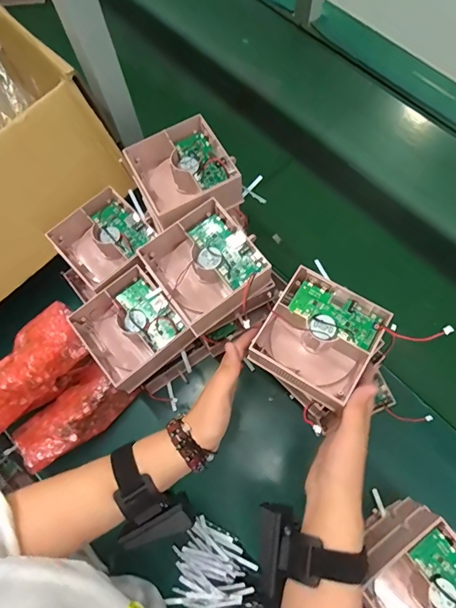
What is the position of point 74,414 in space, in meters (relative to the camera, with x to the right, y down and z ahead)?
(-0.194, 0.140, 0.506)

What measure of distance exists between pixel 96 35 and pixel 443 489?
2.376 feet

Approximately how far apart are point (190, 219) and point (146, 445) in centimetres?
22.9

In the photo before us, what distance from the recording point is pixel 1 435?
1.645 ft

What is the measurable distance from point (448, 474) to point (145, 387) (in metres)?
0.417

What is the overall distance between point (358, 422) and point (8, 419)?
0.411 meters

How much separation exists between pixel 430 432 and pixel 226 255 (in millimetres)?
377

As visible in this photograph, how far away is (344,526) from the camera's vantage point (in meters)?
0.330

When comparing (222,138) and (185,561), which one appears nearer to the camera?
(185,561)

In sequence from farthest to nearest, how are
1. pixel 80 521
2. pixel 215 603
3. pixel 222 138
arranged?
pixel 222 138
pixel 215 603
pixel 80 521

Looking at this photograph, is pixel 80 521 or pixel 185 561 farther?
pixel 185 561

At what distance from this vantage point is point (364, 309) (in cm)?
39.2

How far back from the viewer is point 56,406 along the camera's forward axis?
0.527m

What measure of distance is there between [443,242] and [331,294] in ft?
1.390

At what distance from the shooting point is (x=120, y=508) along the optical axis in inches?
13.83

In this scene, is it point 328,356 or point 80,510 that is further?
point 328,356

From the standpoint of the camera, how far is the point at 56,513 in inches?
13.24

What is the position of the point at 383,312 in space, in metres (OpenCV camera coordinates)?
(0.150, 0.009, 0.386)

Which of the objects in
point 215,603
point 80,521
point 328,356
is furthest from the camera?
point 215,603

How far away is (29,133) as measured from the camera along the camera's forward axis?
0.458 m

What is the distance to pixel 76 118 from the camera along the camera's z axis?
0.489m

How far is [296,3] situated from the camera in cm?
71.4

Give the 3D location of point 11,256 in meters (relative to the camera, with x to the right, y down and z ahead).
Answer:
(-0.268, -0.059, 0.496)
